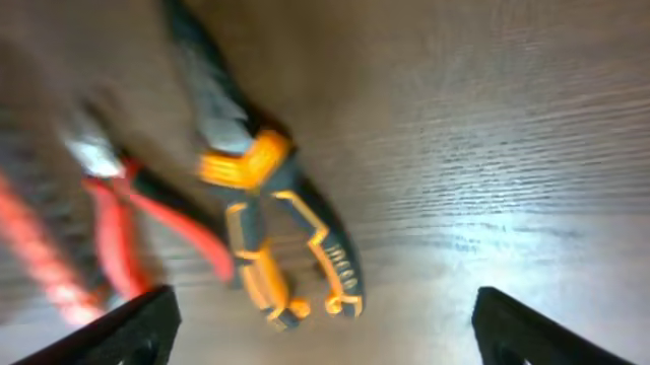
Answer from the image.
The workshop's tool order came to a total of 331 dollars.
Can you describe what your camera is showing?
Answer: I see pliers with black and orange handles beside smaller red-handled pliers on a brown surface, with a blurry red and dark object at the left edge and my dark gripper fingers at the bottom.
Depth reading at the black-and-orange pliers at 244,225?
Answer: approximately 14.5 centimetres
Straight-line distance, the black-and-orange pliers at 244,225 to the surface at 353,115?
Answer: approximately 6.7 centimetres
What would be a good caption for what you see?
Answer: Hand tools laid out on a brown surface in front of a robot gripper.
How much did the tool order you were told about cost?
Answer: The tool order cost 331 dollars.
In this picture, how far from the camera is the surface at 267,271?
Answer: approximately 15.9 centimetres
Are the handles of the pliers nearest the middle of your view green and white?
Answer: No, those handles are black and orange.
